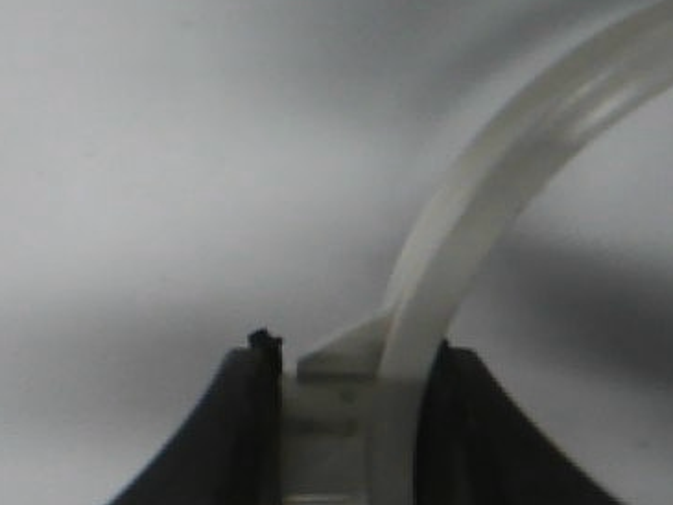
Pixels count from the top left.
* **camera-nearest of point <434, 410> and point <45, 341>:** point <434, 410>
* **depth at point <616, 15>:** 15.5 cm
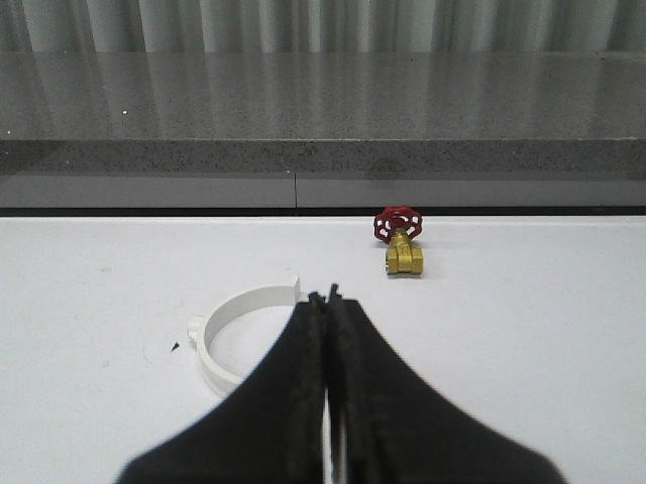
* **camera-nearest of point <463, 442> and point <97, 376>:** point <463, 442>
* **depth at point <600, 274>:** 48.5 cm
